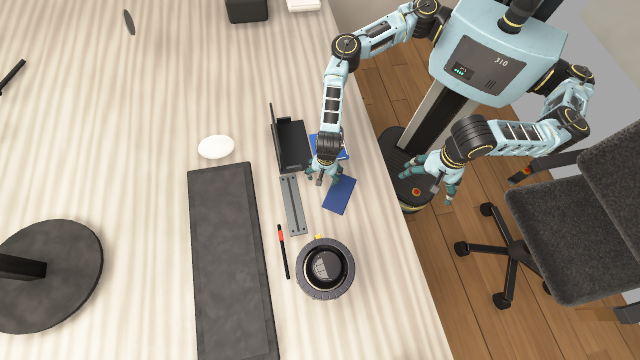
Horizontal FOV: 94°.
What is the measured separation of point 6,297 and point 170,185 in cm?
50.6

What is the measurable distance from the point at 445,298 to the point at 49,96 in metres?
2.061

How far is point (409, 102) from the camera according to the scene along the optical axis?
2.227m

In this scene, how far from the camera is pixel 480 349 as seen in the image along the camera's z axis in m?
1.578

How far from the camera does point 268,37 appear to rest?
1350 mm

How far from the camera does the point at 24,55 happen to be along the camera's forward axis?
3.972 feet

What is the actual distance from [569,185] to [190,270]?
1.623 meters

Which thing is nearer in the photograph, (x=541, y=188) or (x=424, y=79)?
(x=541, y=188)

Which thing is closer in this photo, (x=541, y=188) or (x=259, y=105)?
(x=259, y=105)

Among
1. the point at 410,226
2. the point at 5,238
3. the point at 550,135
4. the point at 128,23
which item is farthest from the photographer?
the point at 410,226

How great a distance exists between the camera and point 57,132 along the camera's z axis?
1081mm

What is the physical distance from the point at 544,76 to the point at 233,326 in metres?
1.133

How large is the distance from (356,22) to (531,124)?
197.6cm

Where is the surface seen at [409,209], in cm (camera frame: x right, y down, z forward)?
(50.8, 16.7, 169.7)

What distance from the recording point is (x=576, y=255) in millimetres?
1231

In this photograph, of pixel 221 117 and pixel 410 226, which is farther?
pixel 410 226

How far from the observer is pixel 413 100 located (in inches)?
88.09

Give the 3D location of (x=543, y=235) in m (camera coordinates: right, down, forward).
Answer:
(0.940, 0.233, 1.257)

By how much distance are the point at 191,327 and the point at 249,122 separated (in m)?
0.718

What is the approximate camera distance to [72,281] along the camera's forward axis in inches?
33.53

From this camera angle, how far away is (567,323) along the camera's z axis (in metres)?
1.664

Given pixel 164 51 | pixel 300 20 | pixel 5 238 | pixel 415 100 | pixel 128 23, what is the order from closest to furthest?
pixel 5 238 < pixel 128 23 < pixel 164 51 < pixel 300 20 < pixel 415 100

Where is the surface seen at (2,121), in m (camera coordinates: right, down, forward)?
(-1.150, -0.212, 1.083)
